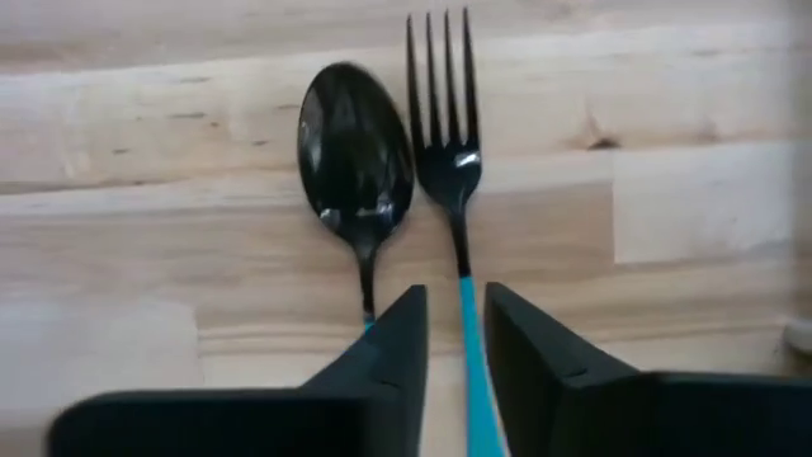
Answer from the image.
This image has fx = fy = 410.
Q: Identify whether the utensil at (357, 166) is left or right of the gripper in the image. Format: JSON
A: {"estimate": "left"}
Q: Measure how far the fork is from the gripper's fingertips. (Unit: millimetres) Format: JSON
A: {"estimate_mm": 64}
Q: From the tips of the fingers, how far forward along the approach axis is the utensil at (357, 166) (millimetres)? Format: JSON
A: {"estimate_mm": 45}
